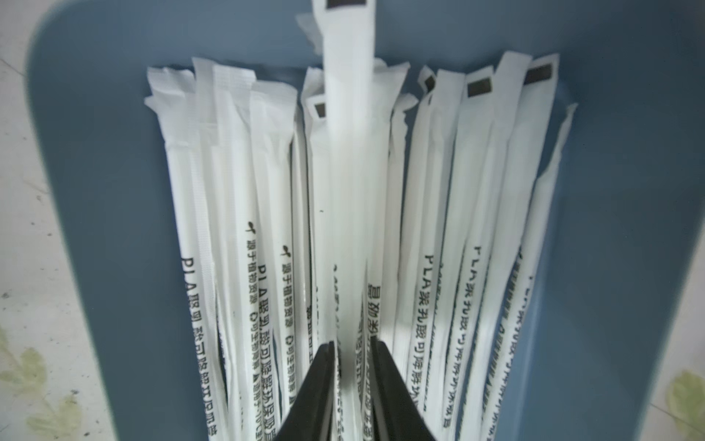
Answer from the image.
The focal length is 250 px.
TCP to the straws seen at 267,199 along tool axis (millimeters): 30
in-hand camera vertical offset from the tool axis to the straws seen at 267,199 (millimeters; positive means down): -49
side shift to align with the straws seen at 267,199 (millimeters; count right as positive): -34
